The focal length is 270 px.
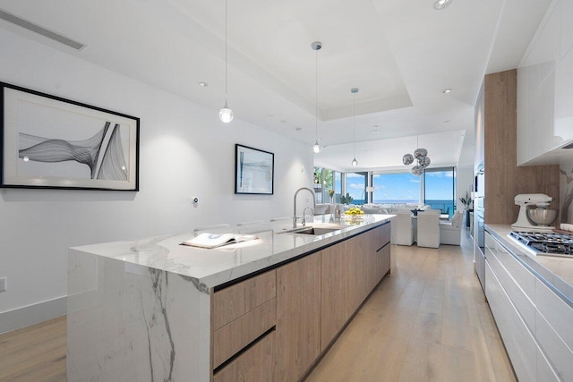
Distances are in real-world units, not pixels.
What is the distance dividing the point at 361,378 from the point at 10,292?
2.83 meters

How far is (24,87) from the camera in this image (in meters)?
2.30

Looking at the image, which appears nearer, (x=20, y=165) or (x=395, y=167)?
(x=20, y=165)

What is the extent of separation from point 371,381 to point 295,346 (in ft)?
1.91

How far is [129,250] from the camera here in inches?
56.2

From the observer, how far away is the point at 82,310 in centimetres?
139

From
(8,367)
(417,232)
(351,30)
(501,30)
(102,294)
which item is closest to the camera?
(102,294)

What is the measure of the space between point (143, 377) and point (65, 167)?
2262 millimetres

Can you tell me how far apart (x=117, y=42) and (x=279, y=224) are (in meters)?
2.18

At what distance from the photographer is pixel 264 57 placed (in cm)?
305

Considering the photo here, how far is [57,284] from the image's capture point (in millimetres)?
2521

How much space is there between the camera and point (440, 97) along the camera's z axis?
3.63 m

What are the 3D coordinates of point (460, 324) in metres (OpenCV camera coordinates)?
(1.54, 1.18, 2.40)

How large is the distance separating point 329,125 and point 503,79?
267cm

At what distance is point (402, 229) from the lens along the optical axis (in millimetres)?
6246

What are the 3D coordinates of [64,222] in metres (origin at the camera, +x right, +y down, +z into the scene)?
(-2.08, 0.29, 2.53)

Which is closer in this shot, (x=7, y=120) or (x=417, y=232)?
(x=7, y=120)

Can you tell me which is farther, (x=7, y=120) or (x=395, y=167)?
(x=395, y=167)

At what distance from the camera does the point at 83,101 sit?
267 cm

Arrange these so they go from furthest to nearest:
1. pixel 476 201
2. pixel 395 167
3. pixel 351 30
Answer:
1. pixel 395 167
2. pixel 476 201
3. pixel 351 30

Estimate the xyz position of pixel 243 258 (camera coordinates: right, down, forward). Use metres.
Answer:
(-0.19, 0.31, 1.22)

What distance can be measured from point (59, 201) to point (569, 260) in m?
3.64

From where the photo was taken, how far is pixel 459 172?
1126 cm
